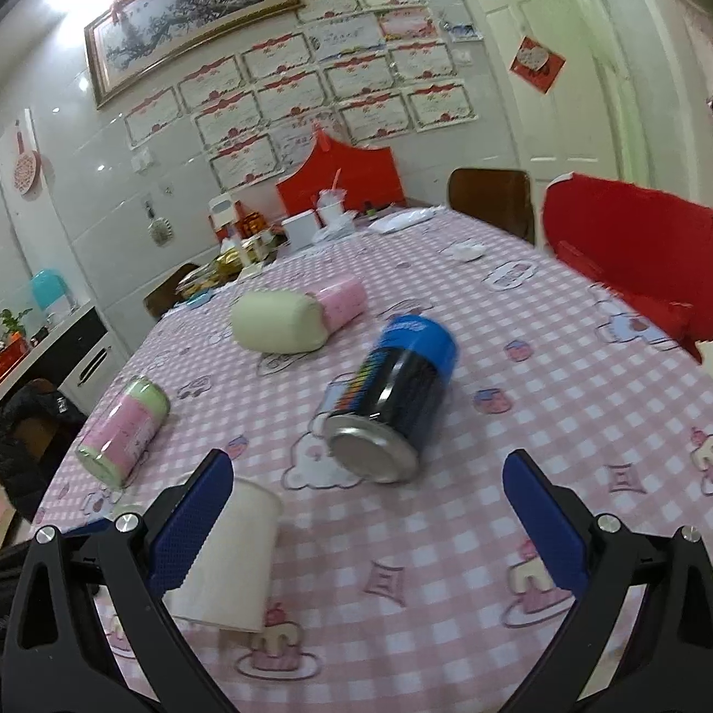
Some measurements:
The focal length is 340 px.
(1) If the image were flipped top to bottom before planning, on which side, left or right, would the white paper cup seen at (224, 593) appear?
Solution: Left
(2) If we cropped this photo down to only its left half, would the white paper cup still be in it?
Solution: Yes
